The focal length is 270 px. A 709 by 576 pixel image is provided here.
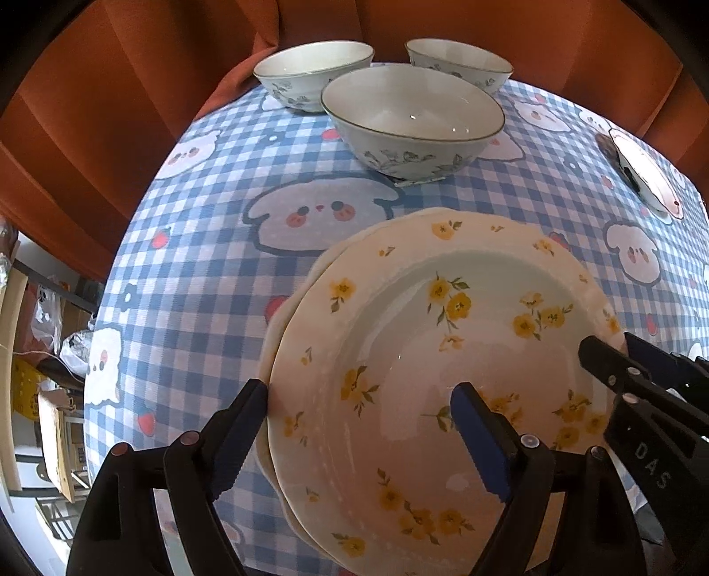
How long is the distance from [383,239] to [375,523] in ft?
0.43

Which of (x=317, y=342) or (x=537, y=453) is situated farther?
(x=317, y=342)

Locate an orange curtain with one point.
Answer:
(110, 111)

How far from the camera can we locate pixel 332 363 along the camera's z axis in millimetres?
112

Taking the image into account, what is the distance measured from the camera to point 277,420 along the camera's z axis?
0.10 m

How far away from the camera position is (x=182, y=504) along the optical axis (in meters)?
0.04

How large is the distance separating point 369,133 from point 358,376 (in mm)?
125

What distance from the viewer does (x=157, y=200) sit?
0.732 feet

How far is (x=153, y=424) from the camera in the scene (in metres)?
0.15

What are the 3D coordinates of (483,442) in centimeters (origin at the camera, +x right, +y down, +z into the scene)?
(4.2, 4.4, 7.6)

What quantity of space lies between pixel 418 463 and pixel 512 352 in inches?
3.07

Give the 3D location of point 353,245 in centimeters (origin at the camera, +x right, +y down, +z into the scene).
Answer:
(-0.2, -3.1, 12.8)

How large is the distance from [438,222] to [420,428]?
104 mm

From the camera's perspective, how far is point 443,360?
13.5cm

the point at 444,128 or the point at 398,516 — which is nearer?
the point at 398,516

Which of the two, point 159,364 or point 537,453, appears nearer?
point 537,453

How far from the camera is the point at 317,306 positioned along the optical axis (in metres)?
0.12

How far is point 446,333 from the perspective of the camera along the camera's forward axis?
0.14 meters
